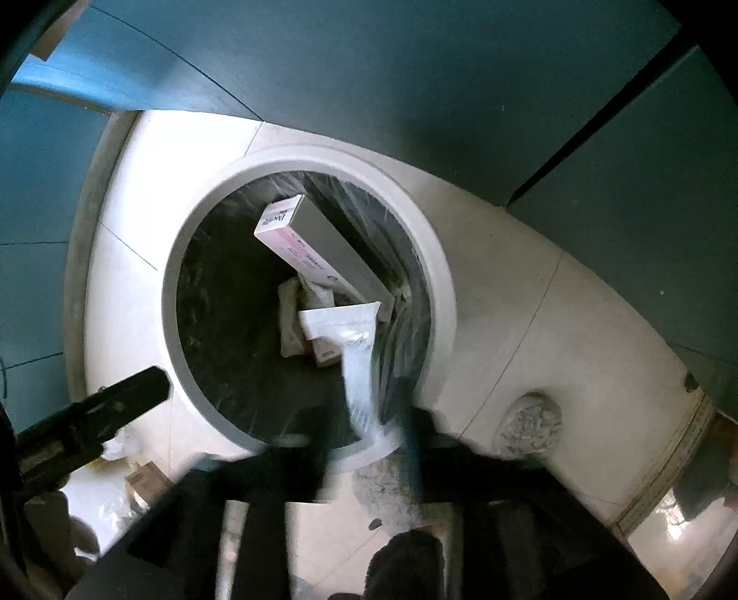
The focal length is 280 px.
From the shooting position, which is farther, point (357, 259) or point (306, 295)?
point (306, 295)

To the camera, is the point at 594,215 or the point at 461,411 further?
the point at 461,411

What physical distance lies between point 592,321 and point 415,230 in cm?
39.4

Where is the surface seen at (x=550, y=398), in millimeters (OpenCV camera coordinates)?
(290, 139, 376)

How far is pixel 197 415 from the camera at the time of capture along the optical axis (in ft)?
0.66

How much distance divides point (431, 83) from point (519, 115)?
2.15 inches

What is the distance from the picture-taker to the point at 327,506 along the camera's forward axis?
0.49 m

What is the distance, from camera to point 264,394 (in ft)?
0.88

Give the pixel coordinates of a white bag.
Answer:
(358, 369)

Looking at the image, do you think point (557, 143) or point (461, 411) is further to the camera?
point (461, 411)

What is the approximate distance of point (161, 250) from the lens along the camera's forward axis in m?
0.50

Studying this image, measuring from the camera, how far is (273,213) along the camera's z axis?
203 mm

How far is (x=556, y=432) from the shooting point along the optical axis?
0.36m

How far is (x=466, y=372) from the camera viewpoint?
401 mm

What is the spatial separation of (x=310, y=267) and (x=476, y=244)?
246mm

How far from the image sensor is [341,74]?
5.87 inches

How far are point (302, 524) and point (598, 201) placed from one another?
2.450ft

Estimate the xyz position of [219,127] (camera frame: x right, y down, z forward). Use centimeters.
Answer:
(-31.1, -38.2, 43.9)
